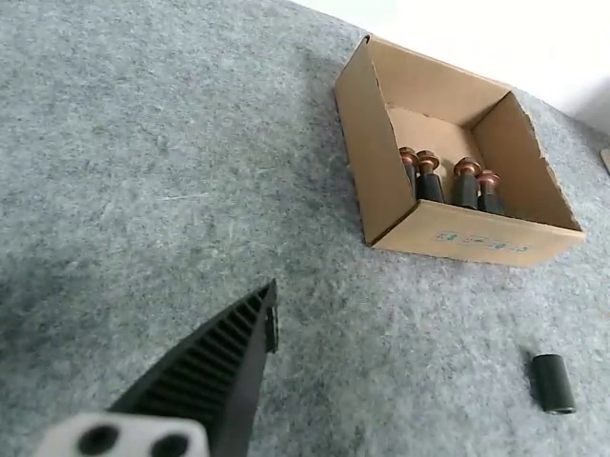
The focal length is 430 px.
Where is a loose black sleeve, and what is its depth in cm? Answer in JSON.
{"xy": [551, 382], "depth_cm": 27.0}
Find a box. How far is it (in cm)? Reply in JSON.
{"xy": [457, 237], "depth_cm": 27.6}
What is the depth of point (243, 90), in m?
0.302
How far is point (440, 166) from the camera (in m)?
0.356
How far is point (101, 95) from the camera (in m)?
0.247
